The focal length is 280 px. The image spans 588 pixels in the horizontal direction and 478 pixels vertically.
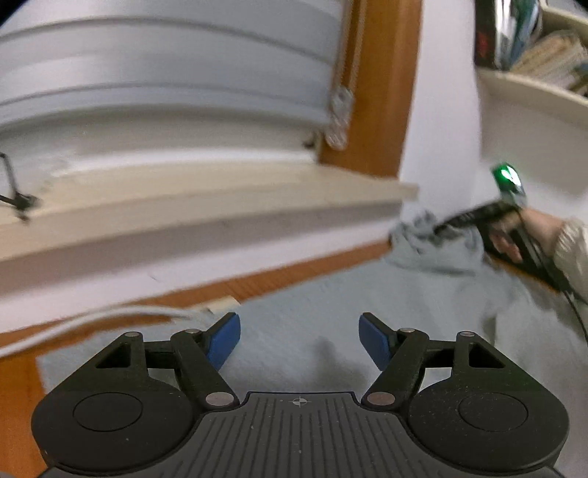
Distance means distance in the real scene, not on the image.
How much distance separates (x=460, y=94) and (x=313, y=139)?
427mm

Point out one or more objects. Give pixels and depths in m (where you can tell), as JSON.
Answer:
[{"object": "beige windowsill", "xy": [206, 205], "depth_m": 0.212}, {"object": "grey sweatshirt", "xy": [330, 305], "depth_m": 0.264}, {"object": "black cable", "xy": [18, 198]}, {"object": "white cable", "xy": [108, 314]}, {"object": "bookshelf", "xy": [539, 93]}]

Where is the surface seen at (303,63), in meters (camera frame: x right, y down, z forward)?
(0.003, -0.258, 0.316)

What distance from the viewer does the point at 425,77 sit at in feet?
1.32

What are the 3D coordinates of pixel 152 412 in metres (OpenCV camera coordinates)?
(-0.035, 0.037, 0.050)

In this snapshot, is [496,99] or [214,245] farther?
[496,99]

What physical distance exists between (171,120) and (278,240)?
0.19 m

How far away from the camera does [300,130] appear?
1.273 ft

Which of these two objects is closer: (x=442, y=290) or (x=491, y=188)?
(x=442, y=290)

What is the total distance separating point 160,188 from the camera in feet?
0.68

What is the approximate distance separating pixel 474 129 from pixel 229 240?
74.6 cm

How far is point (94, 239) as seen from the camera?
0.16m

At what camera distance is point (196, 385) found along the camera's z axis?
0.07 m

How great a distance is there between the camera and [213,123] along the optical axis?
30.1 centimetres

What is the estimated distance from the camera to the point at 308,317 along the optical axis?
24.1 cm

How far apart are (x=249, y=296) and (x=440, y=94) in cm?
53.3

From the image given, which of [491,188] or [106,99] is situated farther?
[491,188]

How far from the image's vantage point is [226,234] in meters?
0.28
